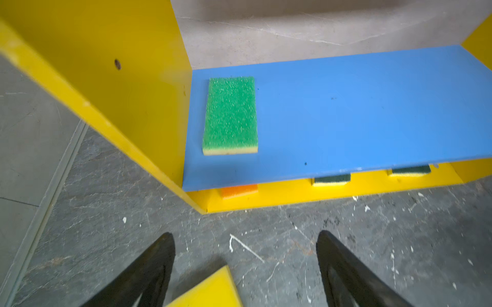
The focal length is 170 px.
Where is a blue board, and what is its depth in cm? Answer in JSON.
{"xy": [398, 109], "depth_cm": 24.6}
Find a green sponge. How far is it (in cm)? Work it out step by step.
Pixel: (231, 131)
Endpoints: (205, 117), (256, 114)
Span in pixels = √((256 - 205)² + (117 - 114)²) = 51 px
Physical span ≈ 6.5 cm
Distance from the camera = focal length · physical span / span in pixels = 170 · 6.5 / 51 = 21.7 cm
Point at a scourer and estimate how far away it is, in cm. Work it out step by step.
Pixel: (342, 179)
Endpoints: (311, 183), (350, 178)
Span in pixels = √((350 - 311)² + (183 - 178)²) = 39 px
Physical span ≈ 7.1 cm
Distance from the camera = focal length · physical span / span in pixels = 170 · 7.1 / 39 = 30.9 cm
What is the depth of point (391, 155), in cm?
21.2
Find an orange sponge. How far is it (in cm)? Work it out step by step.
Pixel: (231, 192)
Endpoints: (221, 194), (257, 189)
Span in pixels = √((257 - 221)² + (194 - 189)²) = 36 px
Physical span ≈ 6.7 cm
Distance from the camera = focal length · physical span / span in pixels = 170 · 6.7 / 36 = 31.6 cm
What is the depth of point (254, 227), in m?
0.310
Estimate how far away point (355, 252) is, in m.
0.286
